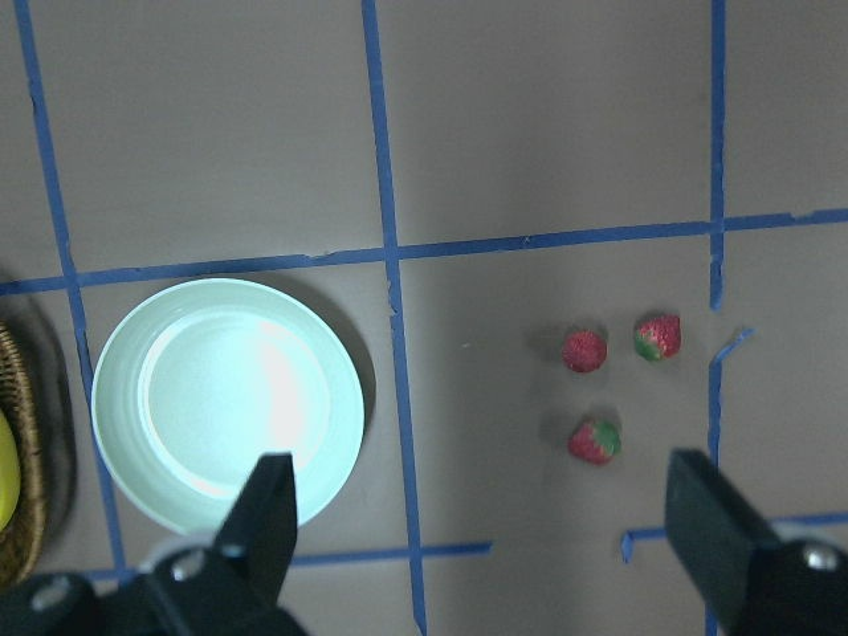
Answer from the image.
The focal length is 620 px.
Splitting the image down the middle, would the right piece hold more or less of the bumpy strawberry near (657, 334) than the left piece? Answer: more
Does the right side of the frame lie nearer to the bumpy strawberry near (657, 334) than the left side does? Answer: yes
